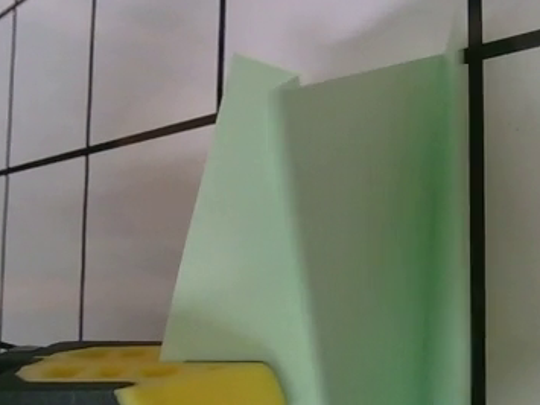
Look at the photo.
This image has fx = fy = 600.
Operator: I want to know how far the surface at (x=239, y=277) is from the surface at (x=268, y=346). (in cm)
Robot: about 1.9cm
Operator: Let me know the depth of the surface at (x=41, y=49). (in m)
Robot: about 0.340m
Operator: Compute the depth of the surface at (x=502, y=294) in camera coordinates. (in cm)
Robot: about 13.4cm
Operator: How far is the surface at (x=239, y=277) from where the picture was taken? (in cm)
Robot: about 15.2cm
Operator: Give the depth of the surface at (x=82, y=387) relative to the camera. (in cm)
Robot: about 13.4cm
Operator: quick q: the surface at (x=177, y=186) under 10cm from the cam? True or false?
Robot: false
